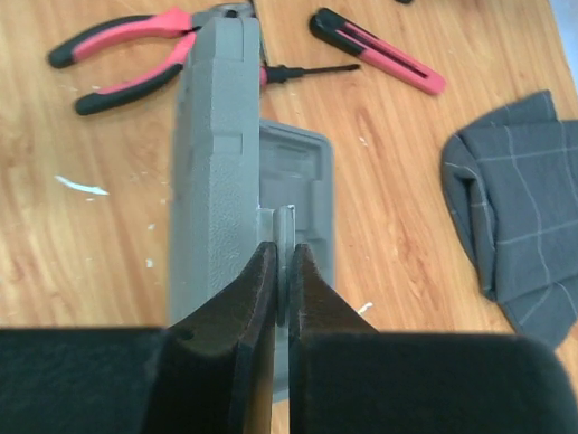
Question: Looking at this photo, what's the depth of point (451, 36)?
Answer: Looks like 0.465 metres.

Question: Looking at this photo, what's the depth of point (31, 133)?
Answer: Looks like 0.298 metres.

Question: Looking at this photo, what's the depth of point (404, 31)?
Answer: Looks like 0.438 metres.

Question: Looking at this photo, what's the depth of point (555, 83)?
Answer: Looks like 0.532 metres.

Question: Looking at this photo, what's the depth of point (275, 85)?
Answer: Looks like 0.375 metres.

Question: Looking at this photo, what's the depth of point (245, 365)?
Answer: Looks like 0.065 metres.

